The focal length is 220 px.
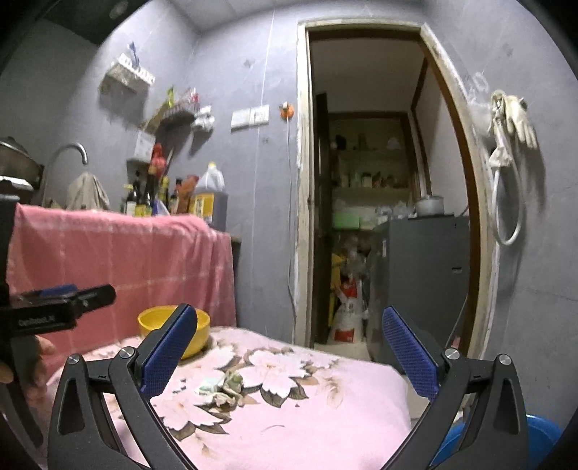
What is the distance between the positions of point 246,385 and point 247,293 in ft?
1.72

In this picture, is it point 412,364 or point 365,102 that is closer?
point 412,364

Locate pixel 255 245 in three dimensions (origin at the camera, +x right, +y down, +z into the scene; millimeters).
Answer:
(-109, 16, 775)

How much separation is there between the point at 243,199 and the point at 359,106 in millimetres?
1778

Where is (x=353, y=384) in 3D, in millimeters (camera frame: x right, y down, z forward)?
(90, 191, 243)

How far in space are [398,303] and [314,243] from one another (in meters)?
0.56

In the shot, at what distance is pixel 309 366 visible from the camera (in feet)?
0.93

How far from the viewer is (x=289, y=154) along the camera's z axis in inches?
30.02

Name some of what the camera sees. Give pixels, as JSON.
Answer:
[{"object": "blue bin", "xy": [538, 439]}]

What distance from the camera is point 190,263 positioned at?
51.1 centimetres

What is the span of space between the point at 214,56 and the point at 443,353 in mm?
1511

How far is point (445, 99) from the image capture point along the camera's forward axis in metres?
0.68

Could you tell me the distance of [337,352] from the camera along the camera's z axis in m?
1.33

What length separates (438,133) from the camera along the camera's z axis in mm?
1168

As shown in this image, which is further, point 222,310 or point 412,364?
point 222,310

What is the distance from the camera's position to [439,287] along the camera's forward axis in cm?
89.7

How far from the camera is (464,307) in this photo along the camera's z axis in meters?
0.83

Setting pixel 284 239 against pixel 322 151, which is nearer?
pixel 284 239
